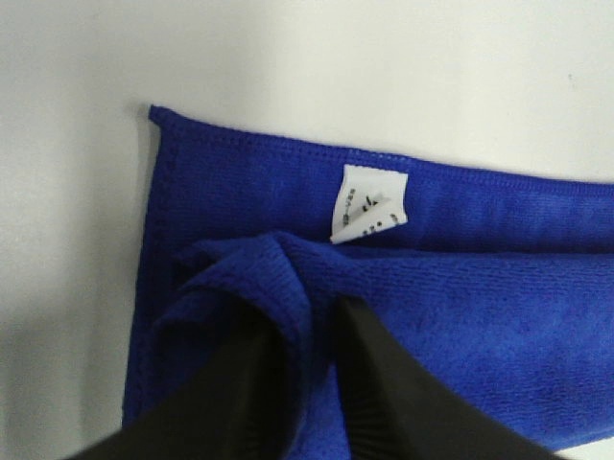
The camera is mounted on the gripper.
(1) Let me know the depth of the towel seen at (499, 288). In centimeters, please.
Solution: approx. 14.5cm
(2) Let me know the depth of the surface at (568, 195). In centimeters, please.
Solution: approx. 20.2cm
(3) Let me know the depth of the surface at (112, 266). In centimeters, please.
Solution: approx. 13.6cm
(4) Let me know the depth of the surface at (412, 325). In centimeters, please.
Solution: approx. 12.8cm
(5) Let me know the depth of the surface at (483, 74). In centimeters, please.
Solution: approx. 18.3cm
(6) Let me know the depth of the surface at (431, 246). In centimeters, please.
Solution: approx. 17.7cm
